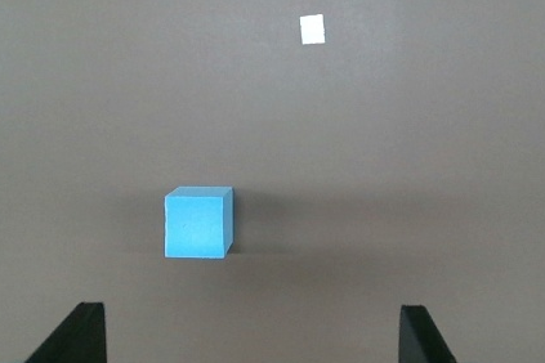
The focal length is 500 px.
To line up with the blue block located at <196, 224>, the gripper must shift left.
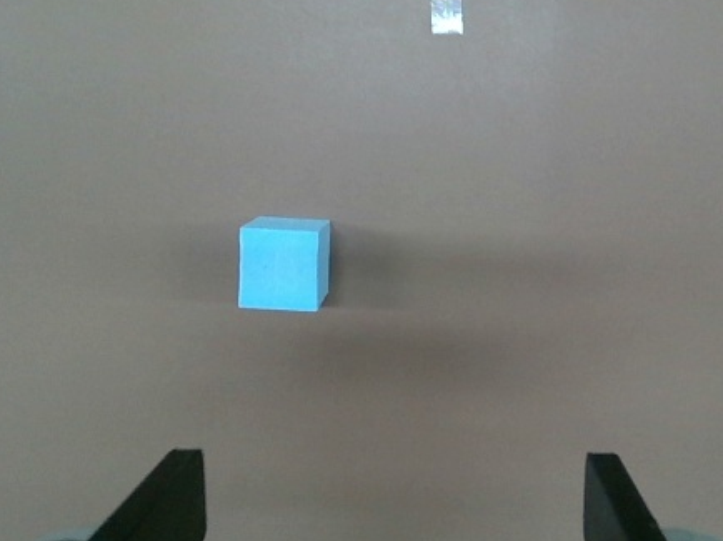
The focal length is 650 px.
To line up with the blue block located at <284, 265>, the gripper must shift left.
